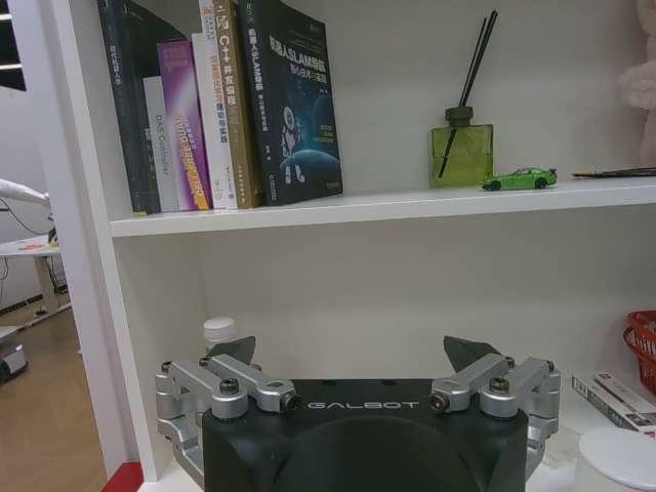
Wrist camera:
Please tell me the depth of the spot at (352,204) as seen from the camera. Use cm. 44.2 centimeters
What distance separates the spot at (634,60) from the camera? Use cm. 59.8 centimeters
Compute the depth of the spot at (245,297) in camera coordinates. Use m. 0.718 meters
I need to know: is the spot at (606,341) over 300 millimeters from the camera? yes
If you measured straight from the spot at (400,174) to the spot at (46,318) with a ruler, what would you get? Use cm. 402.4 centimeters
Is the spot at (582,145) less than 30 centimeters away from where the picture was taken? no
